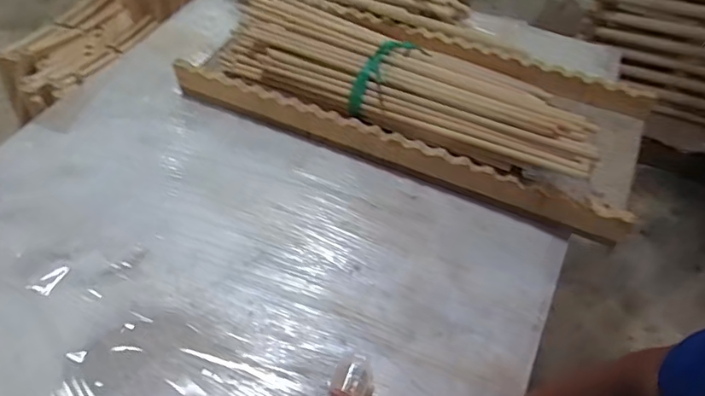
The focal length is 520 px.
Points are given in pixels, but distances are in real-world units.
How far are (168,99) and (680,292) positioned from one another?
5.534ft

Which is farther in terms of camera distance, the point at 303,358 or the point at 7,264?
the point at 7,264

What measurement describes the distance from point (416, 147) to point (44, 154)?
67.1cm

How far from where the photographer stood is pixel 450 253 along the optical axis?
83.1 centimetres

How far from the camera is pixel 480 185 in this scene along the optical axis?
87.5cm

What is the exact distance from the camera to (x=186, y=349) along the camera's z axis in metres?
0.717

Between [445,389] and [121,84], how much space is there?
0.876 m

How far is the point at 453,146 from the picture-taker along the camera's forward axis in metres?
0.870

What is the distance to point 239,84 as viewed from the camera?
38.69 inches

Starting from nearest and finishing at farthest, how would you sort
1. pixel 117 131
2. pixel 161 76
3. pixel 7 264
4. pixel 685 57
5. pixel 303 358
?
1. pixel 303 358
2. pixel 7 264
3. pixel 117 131
4. pixel 161 76
5. pixel 685 57

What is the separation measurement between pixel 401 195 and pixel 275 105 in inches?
11.41

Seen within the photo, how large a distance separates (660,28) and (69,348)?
6.189 ft

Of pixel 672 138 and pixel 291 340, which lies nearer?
pixel 291 340

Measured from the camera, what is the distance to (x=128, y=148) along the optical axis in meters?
0.966

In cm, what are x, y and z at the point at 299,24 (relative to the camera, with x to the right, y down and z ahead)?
(-10.3, -33.7, 101.3)

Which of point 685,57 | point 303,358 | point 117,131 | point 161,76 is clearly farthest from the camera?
point 685,57

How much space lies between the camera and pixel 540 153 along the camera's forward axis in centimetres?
81.4

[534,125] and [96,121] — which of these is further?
[96,121]

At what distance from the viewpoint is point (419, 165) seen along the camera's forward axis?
90.3 cm

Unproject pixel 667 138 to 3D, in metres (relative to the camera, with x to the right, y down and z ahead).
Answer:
(1.097, -0.206, 1.817)

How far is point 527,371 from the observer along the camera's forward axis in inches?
28.41

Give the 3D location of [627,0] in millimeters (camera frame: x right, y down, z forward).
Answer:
(880, -632, 1670)

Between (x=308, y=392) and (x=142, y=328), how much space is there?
251 millimetres
